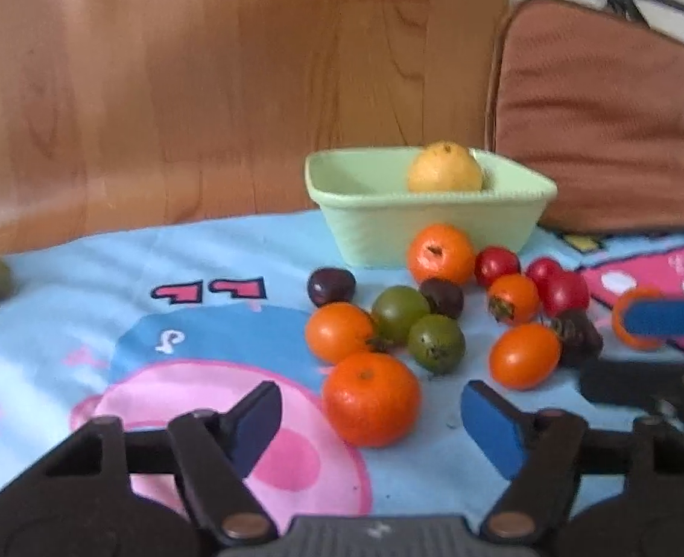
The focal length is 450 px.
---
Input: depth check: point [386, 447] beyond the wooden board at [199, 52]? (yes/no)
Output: No.
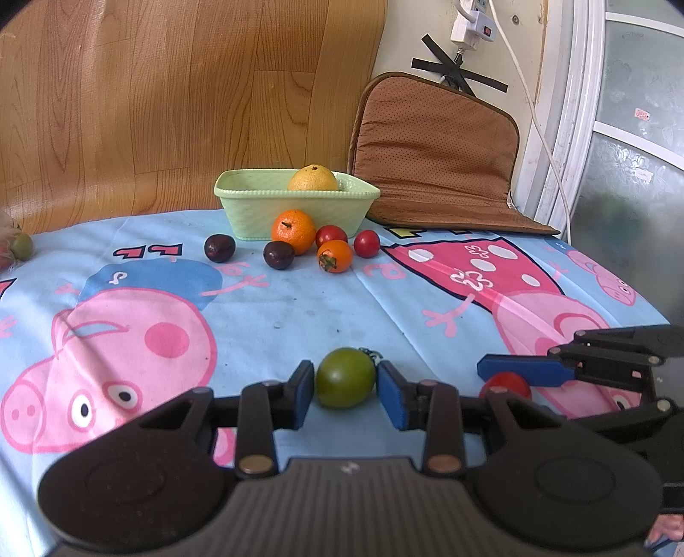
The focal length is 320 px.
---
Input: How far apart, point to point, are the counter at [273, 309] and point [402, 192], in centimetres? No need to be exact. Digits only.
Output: 36
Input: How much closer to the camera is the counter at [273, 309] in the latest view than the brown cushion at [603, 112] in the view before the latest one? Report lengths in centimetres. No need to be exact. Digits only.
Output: 22
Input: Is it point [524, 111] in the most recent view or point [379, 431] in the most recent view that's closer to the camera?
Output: point [379, 431] in the most recent view
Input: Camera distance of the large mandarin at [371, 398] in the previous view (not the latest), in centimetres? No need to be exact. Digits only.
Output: 16
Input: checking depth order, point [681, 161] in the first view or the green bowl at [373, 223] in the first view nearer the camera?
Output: green bowl at [373, 223] in the first view
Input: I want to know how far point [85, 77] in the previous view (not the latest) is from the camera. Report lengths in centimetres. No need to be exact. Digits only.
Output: 35
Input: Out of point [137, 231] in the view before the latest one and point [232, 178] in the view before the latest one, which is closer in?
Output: point [137, 231] in the view before the latest one
